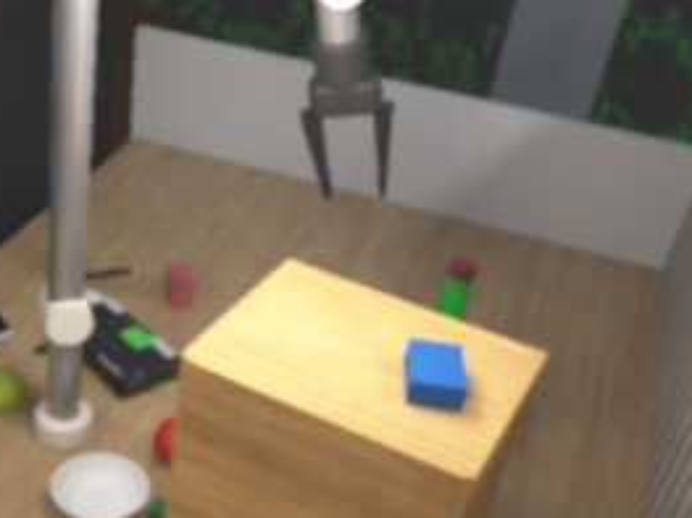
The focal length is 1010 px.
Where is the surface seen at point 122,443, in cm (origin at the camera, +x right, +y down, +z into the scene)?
(-28.6, 23.6, 126.2)

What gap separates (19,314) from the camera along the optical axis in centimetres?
147.1

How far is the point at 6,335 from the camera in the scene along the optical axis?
1412mm

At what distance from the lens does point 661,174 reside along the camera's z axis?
185.8 cm

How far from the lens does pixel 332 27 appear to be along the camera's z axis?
1102mm

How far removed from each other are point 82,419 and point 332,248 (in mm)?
683

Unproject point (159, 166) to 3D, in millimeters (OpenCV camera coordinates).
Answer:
(-366, -182, 1981)

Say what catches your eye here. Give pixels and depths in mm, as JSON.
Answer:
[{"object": "box", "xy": [127, 353], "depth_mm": 1364}, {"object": "block", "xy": [435, 374], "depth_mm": 902}]

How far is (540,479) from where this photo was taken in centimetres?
135.3

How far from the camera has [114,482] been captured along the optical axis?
1.19m

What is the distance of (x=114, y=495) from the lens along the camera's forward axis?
3.842ft

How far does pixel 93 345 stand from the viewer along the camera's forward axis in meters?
1.37
